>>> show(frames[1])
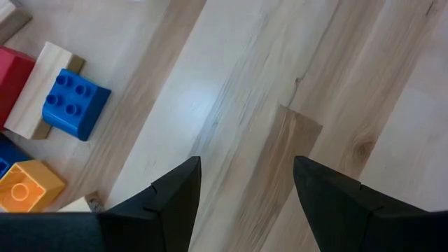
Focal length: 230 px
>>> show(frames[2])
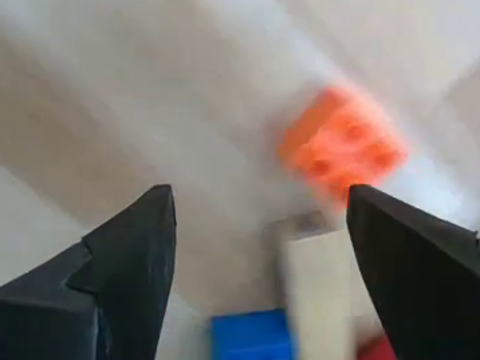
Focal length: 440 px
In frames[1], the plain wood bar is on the left.
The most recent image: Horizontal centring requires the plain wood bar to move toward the left.
